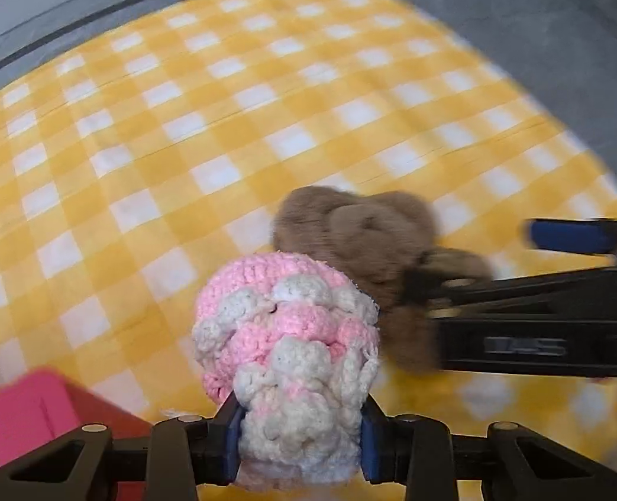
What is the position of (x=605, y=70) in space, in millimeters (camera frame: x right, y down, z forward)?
(1020, -655, 1189)

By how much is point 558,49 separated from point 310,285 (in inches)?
59.43

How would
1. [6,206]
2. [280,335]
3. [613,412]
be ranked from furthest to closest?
[6,206] > [613,412] > [280,335]

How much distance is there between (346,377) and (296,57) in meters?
0.331

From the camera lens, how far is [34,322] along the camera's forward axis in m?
0.237

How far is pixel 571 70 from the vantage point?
44.88 inches

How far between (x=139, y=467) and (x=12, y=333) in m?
0.213

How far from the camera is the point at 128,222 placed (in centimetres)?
27.5

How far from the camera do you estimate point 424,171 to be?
312 millimetres

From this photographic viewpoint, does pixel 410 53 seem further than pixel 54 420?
Yes

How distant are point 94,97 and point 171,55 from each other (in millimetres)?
81

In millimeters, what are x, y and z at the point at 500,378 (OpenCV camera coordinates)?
(116, 75, 242)

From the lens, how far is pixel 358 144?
1.052 ft

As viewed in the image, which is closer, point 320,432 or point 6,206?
point 320,432

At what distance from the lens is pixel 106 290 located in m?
0.251

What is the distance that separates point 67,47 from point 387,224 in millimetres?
1237

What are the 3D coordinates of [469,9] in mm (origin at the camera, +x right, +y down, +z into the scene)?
(529, -813, 1244)

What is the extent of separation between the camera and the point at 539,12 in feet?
4.346

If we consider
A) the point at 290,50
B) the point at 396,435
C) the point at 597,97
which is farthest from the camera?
the point at 597,97

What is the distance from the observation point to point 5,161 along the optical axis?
303 millimetres

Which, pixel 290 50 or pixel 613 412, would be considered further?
pixel 290 50

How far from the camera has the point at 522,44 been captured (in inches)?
46.08

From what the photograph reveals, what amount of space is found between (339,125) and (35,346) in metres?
0.262
